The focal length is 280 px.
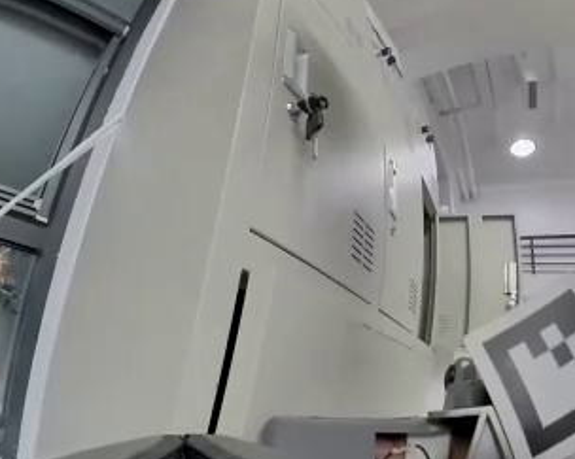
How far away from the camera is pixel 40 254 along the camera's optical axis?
57.4 centimetres

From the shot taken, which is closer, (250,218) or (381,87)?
(250,218)

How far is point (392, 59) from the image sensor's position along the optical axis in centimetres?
65.9

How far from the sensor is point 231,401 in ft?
0.575

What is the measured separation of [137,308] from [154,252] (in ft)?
0.175

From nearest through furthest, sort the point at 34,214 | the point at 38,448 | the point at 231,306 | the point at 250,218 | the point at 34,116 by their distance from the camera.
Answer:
the point at 231,306, the point at 250,218, the point at 38,448, the point at 34,214, the point at 34,116

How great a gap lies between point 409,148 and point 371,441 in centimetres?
72.4

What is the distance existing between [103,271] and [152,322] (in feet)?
0.551

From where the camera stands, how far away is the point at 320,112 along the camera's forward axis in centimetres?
26.1

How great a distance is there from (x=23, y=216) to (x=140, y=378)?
2.313ft

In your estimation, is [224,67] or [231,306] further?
[224,67]

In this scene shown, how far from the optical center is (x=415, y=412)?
0.670 meters

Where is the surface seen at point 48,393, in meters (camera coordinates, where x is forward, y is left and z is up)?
(0.303, 0.380, -0.267)

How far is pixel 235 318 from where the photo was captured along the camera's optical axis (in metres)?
0.193

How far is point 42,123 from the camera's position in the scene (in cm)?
67.2

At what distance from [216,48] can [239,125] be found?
0.565 feet

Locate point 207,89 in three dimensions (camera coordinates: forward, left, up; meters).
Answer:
(0.287, 0.075, 0.149)

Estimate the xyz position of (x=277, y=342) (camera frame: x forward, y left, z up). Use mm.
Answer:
(224, 5, -91)

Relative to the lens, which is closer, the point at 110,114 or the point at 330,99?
the point at 330,99

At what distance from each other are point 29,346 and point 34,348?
0.70 inches

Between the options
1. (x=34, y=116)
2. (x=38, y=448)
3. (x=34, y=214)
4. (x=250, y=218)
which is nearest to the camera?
(x=250, y=218)

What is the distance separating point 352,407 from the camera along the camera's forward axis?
341mm

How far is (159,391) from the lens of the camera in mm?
154
